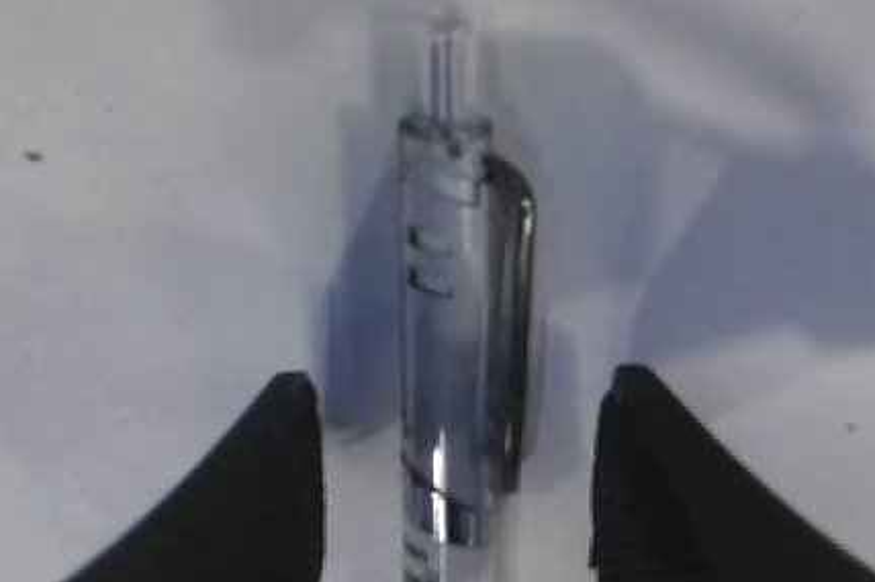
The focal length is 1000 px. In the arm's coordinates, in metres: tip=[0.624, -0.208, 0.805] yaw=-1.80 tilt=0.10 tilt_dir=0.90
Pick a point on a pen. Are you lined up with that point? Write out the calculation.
Pen: pixel (467, 201)
Going straight down, the gripper lands at: (449, 398)
Error right in the picture ≈ 0.002 m
Error up in the picture ≈ 0.025 m
Picture right, in the arm's axes = (cos(yaw), sin(yaw)) = (cos(-1.80), sin(-1.80)) = (-0.227, -0.974)
Picture up, in the arm's axes = (-sin(yaw), cos(yaw)) = (0.974, -0.227)
Move = error right * picture right + error up * picture up = 0.002 * (-0.227, -0.974) + 0.025 * (0.974, -0.227) = (0.024, -0.008) m
Goal = tip + move = (0.624, -0.208) + (0.024, -0.008) = (0.648, -0.216) m
Length of the move = sqrt(0.024^2 + (-0.008)^2) = 0.025 m
Lined up (within 0.02 m)? 0.025 >= 0.02, so no
